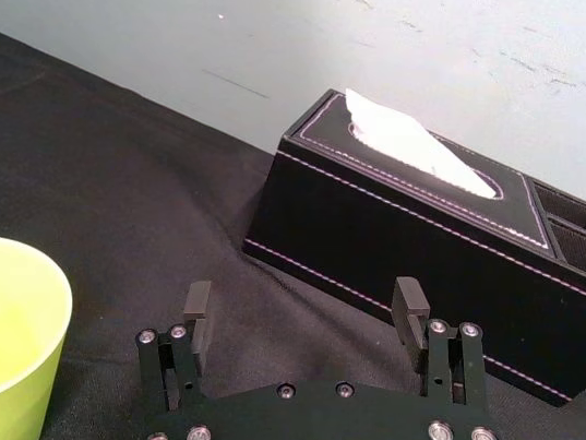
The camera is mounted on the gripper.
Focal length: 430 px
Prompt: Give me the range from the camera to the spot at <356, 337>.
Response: Looking through the camera, the spot at <356, 337> is about 27.9 cm away.

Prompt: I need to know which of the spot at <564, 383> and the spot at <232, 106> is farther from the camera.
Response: Of the pair the spot at <564, 383> and the spot at <232, 106>, the one farther out is the spot at <232, 106>.

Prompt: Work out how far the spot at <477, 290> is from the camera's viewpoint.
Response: The spot at <477, 290> has a depth from the camera of 26.7 cm.

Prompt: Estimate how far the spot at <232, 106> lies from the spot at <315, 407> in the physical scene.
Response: The real-world distance between the spot at <315, 407> and the spot at <232, 106> is approximately 64.7 cm.

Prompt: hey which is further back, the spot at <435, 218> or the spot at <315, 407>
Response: Between the spot at <435, 218> and the spot at <315, 407>, the one lying at greater depth is the spot at <435, 218>.

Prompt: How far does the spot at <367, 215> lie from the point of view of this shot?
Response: In this image, the depth of the spot at <367, 215> is roughly 26.4 cm.

